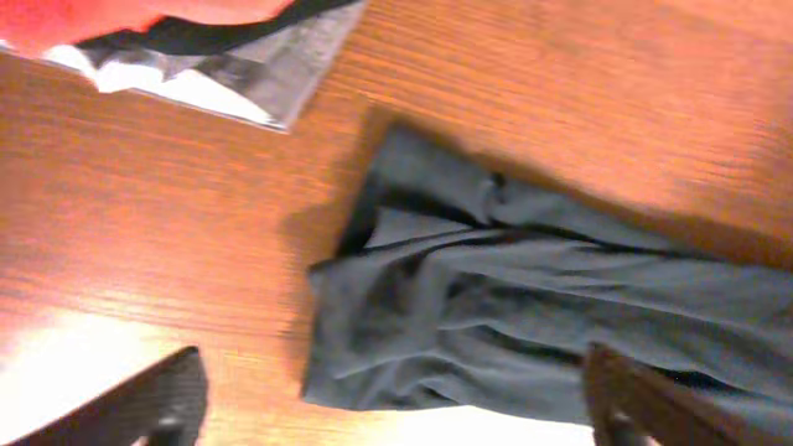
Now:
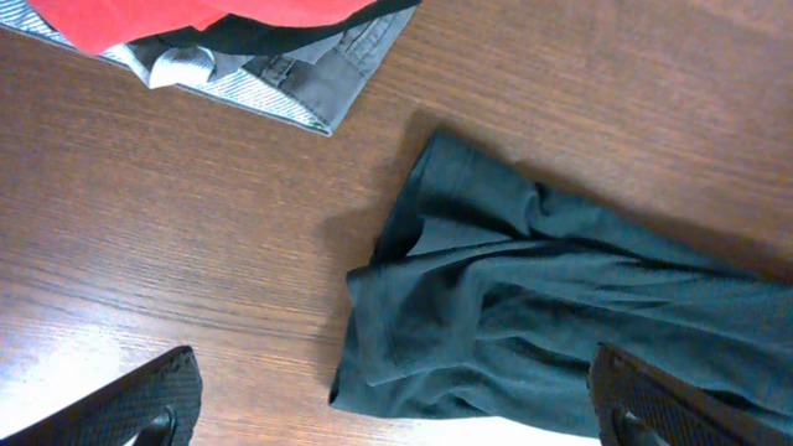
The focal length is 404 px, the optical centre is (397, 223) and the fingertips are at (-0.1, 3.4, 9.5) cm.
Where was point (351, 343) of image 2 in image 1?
[317, 337]
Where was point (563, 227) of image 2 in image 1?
[521, 215]
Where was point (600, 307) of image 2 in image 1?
[562, 293]
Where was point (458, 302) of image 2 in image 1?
[418, 292]
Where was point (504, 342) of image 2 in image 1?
[471, 331]
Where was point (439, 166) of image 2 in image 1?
[395, 160]
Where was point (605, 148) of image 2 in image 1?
[563, 136]
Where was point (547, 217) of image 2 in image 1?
[505, 206]
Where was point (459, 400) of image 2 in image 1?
[429, 391]
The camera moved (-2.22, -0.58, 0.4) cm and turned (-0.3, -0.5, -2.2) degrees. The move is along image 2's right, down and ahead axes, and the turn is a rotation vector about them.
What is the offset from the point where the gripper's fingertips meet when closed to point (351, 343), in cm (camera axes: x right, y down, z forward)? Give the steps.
Same point in image 1: (317, 337)
Lens distortion: small
With the camera's turn undone = (317, 337) rotated by (0.3, 0.5, 2.2) degrees = (317, 331)
Disparity in x = 317 - 351 = -34 px
Pixels from centre = 317 - 397 = -80 px
Depth = (focal length * move right - pixels from centre * move ahead) / disparity = (404 * (-2.22) - (-80) * 0.4) / (-34) = (-896.88 - (-32)) / (-34) = -864.88 / (-34) = 25.4 cm
Right of the camera = (x - centre x) * depth / focal length = (351 - 397) * 25.4 / 404 = -2.9 cm
Down from the camera = (y - centre y) * depth / focal length = (343 - 223) * 25.4 / 404 = 7.5 cm
Offset = (right, down, depth) - fingertips = (-2.9, 7.5, 25.4) - (-0.1, 3.4, 9.5) = (-2.8, 4.1, 15.9) cm
If I closed now, would that point be between the fingertips? no
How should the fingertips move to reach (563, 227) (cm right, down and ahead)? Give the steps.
Same point in image 1: (521, 215)
Lens distortion: small
With the camera's turn undone = (521, 215) rotated by (0.3, 0.5, 2.2) degrees = (525, 218)
Disparity in x = 525 - 563 = -38 px
Pixels from centre = 525 - 397 = 128 px
Depth = (focal length * move right - pixels from centre * move ahead) / disparity = (404 * (-2.22) - 128 * 0.4) / (-38) = (-896.88 - 51.2) / (-38) = -948.08 / (-38) = 24.9 cm
Right of the camera = (x - centre x) * depth / focal length = (563 - 397) * 24.9 / 404 = 10.2 cm
Down from the camera = (y - centre y) * depth / focal length = (227 - 223) * 24.9 / 404 = 0.2 cm
Offset = (right, down, depth) - fingertips = (10.2, 0.2, 24.9) - (-0.1, 3.4, 9.5) = (10.3, -3.2, 15.4) cm
If I closed now, would that point be between the fingertips? no
